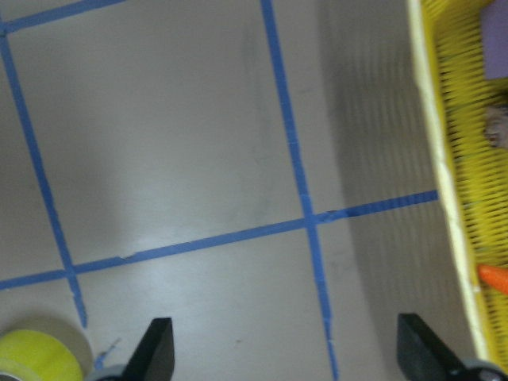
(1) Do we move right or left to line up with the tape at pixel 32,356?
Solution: left
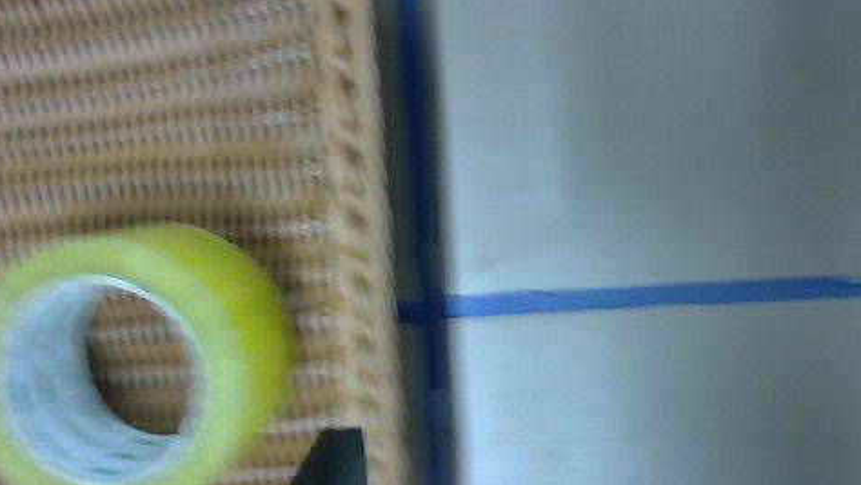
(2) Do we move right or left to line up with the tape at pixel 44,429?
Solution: left
